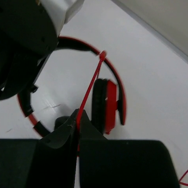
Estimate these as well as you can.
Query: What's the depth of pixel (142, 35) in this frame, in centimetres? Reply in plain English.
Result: The camera sees pixel (142, 35) at a depth of 52.4 cm.
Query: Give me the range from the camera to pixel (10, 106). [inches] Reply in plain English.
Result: The range from the camera to pixel (10, 106) is 15.7 in.
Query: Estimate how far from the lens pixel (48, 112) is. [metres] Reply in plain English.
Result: Pixel (48, 112) is at a depth of 0.397 m.
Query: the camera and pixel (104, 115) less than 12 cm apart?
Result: no
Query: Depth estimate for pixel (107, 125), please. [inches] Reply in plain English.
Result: From the viewpoint of this photo, pixel (107, 125) is 9.3 in away.
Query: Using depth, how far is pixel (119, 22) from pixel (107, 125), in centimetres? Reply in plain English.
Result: The straight-line distance between pixel (119, 22) and pixel (107, 125) is 44.0 cm.
